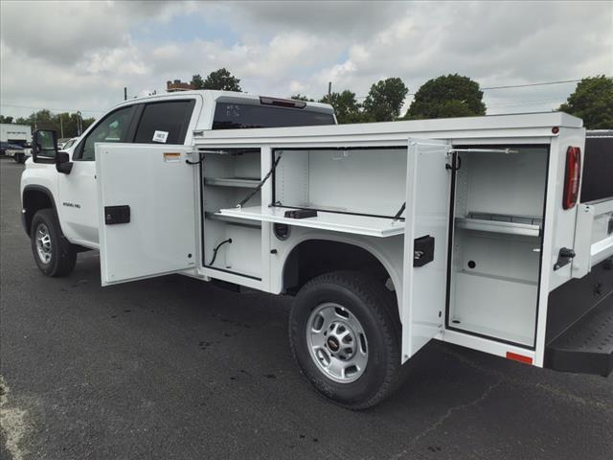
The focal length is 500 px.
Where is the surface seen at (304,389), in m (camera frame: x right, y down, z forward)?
(-0.02, 1.15, 3.62)

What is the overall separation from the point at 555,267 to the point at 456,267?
0.61 meters

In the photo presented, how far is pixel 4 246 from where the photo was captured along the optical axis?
8.70 m

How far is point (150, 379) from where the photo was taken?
377cm

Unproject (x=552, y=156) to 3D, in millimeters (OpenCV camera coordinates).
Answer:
(1176, -351, 2404)

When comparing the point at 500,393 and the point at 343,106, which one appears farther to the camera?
the point at 343,106

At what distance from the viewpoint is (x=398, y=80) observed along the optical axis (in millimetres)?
42031

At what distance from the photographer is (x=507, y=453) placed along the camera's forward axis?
9.44 ft

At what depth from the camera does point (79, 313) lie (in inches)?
205

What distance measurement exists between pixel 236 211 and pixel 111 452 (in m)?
1.67

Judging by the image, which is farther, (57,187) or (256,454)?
(57,187)

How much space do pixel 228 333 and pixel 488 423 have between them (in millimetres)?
2443

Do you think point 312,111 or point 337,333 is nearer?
point 337,333

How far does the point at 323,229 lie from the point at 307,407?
1.22m

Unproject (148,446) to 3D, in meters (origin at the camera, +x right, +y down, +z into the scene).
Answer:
(-0.91, 1.25, 2.92)

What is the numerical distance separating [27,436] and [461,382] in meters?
2.94

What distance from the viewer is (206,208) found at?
14.6 feet

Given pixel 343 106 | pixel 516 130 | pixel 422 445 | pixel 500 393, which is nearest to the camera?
pixel 516 130

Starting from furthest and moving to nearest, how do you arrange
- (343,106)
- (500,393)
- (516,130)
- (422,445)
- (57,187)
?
1. (343,106)
2. (57,187)
3. (500,393)
4. (422,445)
5. (516,130)

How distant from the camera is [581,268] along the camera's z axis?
2746mm

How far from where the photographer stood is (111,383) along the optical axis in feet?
12.1

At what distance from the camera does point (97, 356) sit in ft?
13.6

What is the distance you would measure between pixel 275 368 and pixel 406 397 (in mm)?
1055
